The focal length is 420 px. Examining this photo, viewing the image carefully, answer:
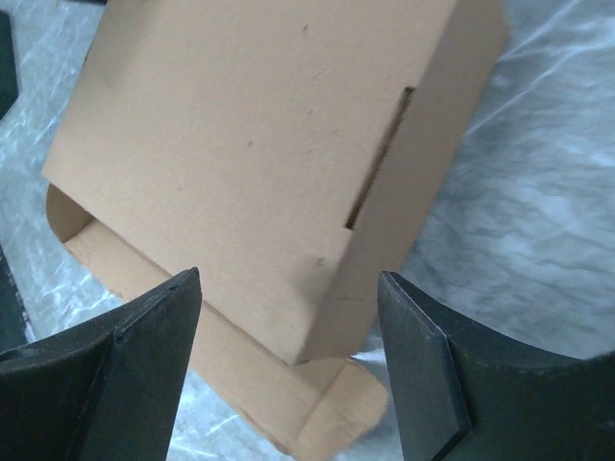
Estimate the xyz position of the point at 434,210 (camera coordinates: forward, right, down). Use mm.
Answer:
(211, 64, -10)

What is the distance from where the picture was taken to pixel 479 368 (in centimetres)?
6.4

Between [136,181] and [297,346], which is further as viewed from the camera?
[136,181]

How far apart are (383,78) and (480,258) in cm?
9.5

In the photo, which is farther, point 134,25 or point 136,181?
point 134,25

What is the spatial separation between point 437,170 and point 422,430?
13.4 cm

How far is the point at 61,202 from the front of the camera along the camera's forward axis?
1.045ft

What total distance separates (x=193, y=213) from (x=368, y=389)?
0.12 meters

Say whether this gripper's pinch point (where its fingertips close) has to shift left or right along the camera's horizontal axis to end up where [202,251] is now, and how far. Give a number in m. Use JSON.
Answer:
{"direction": "left", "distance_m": 0.046}

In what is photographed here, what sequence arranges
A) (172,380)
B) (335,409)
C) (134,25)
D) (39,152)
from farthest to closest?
(39,152) → (134,25) → (335,409) → (172,380)

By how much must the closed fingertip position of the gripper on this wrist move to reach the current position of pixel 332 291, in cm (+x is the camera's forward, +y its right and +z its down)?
(2.1, 1.7, 0.7)

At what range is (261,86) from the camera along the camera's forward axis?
203 millimetres

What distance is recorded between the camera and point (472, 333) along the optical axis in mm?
86

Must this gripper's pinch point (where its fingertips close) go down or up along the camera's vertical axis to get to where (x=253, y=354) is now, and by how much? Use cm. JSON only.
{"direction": "down", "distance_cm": 5.1}

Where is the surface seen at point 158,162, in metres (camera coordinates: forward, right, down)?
(0.236, -0.085, -0.039)

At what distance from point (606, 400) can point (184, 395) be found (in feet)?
0.93

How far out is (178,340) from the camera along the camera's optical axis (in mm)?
124

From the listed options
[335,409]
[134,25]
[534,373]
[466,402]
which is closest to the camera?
[534,373]

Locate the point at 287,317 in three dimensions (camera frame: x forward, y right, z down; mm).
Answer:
(174, -8, 36)

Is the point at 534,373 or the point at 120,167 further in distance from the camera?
the point at 120,167

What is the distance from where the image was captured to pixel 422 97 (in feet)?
0.54

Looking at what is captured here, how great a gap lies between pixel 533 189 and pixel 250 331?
0.468ft

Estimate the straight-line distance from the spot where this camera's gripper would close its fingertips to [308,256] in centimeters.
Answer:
2.6

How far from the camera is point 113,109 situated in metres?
0.27

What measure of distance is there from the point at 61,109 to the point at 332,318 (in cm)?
41.5

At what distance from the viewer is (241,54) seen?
8.41 inches

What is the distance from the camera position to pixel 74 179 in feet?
0.93
